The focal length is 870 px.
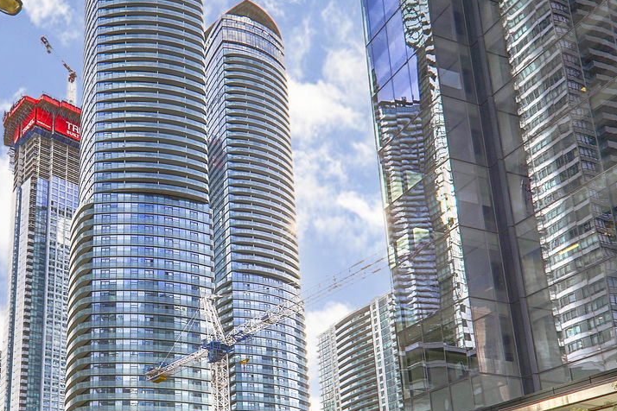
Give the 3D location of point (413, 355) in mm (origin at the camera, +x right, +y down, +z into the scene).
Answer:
(5094, 7508, 45436)

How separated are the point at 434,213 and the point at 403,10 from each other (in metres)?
11.6

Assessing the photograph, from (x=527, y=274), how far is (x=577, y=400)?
27.4ft

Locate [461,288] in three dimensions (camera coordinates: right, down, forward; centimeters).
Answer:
(699, 386, 4255)

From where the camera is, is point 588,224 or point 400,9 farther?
point 400,9

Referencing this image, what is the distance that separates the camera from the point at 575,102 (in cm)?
4035

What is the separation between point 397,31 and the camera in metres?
49.0

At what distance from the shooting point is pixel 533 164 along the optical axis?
42845 mm

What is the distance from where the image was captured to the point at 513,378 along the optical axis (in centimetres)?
4114

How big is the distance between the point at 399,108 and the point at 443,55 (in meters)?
3.65

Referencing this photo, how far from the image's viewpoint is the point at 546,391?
36.6 meters

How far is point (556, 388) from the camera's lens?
36459 mm

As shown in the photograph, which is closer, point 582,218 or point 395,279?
point 582,218

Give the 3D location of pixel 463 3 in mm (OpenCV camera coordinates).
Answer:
(8054, -10821, 47753)

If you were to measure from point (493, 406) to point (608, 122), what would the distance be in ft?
42.5

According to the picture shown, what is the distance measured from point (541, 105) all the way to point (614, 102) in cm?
437

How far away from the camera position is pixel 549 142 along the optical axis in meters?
41.8

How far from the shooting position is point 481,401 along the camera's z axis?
4074 centimetres

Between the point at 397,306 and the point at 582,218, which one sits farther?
the point at 397,306

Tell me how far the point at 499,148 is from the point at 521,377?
11.2 metres

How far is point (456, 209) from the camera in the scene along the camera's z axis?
43.6 metres
